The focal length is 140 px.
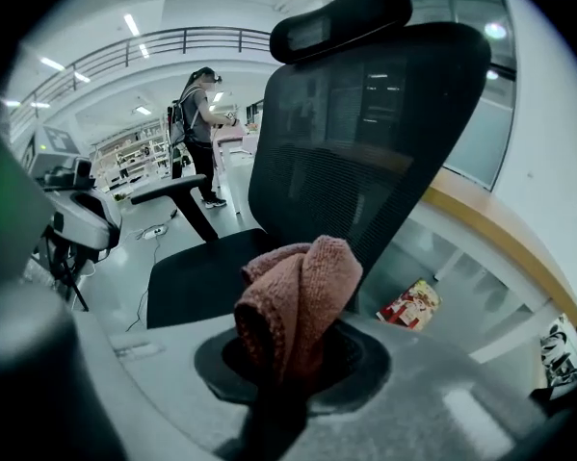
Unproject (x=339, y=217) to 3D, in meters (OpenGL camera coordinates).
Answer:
(0.080, 0.021, -0.221)

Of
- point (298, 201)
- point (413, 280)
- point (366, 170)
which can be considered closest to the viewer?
point (366, 170)

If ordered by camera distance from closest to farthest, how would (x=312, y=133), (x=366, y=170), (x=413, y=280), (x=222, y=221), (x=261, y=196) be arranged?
(x=366, y=170), (x=312, y=133), (x=261, y=196), (x=413, y=280), (x=222, y=221)

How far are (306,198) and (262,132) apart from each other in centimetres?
27.9

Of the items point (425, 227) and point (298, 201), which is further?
point (298, 201)

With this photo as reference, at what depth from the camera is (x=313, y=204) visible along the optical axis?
10.46 inches

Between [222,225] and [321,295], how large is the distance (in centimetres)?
150.3

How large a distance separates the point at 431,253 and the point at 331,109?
1575mm

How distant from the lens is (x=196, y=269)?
0.413 metres

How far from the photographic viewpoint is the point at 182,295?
13.53 inches

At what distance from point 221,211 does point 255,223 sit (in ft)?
1.803

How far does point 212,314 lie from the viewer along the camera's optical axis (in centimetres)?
31.5

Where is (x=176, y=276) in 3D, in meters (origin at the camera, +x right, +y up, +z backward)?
(-0.352, -0.142, -0.387)

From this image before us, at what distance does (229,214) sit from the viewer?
5.192ft

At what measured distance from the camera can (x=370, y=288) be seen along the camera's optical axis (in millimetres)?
813

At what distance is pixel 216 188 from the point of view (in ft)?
7.403

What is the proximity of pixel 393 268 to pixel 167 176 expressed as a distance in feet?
13.609

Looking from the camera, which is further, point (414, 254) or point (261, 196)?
point (414, 254)

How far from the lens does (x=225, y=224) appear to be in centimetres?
141.7

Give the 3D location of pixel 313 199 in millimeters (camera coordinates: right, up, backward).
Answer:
(46, 57, -264)

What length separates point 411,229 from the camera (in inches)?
51.50

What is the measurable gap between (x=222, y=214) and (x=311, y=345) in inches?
67.73

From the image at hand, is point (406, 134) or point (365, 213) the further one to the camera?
point (365, 213)
